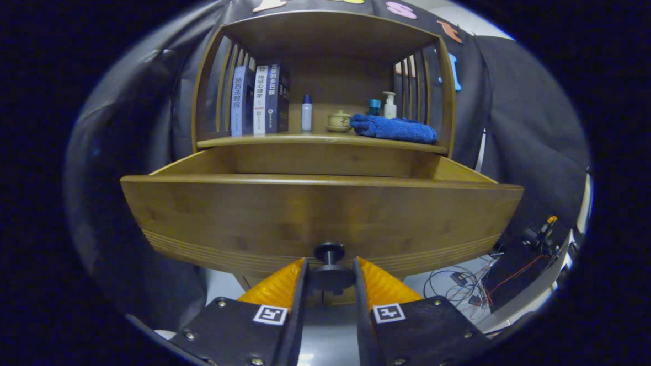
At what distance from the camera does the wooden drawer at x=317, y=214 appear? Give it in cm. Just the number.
14.3
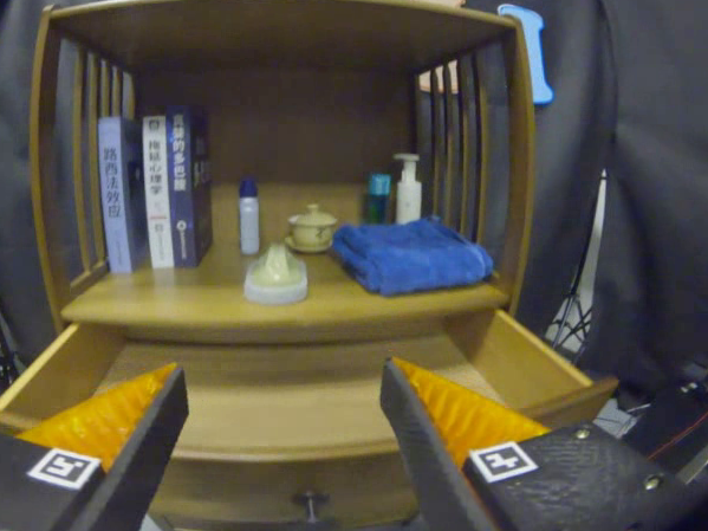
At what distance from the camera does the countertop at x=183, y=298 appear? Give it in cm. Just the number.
41.6
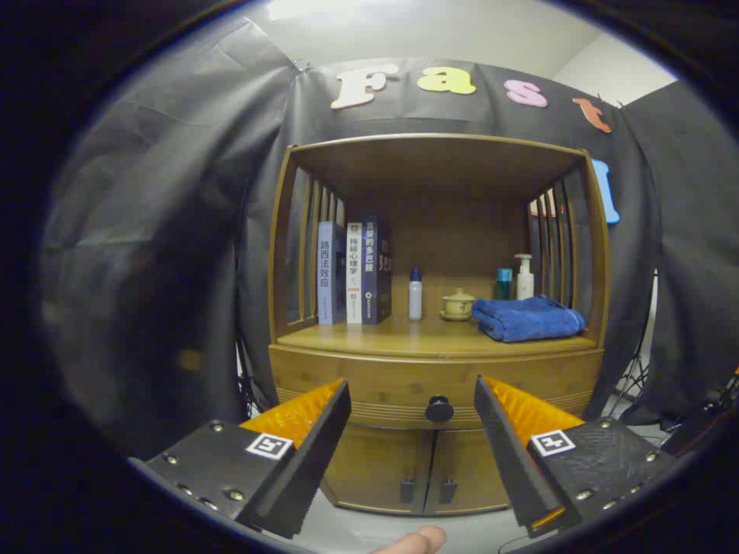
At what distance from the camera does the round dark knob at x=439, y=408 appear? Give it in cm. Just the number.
26.1
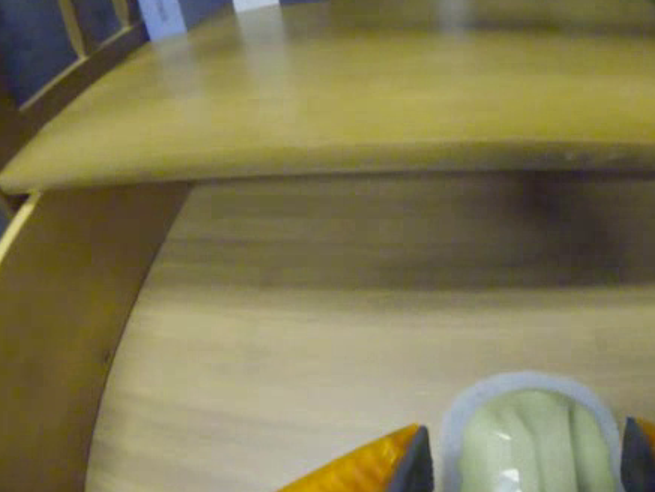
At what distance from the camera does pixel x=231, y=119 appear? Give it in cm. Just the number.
19.0
